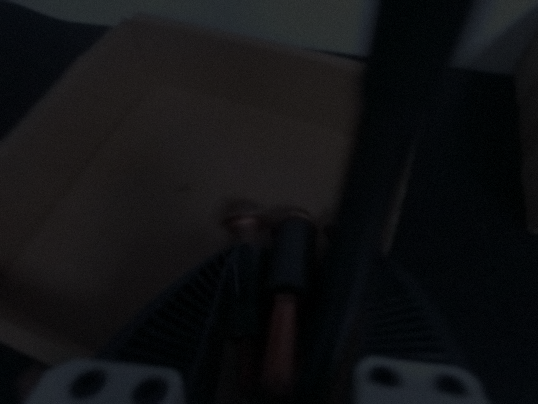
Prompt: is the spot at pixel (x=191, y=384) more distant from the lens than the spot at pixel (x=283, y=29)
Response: no

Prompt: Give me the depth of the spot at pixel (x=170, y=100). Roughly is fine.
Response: 0.21 m

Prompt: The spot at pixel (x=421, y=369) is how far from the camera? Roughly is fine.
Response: 0.08 m

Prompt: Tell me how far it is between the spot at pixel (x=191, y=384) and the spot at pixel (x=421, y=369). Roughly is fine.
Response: 0.05 m

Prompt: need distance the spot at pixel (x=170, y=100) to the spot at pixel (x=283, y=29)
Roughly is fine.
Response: 0.08 m

